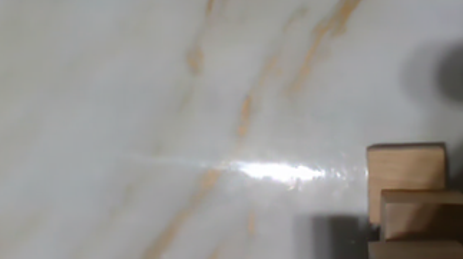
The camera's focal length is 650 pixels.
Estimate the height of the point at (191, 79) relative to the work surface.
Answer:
0.0 centimetres.
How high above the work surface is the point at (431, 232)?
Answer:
8.0 centimetres.
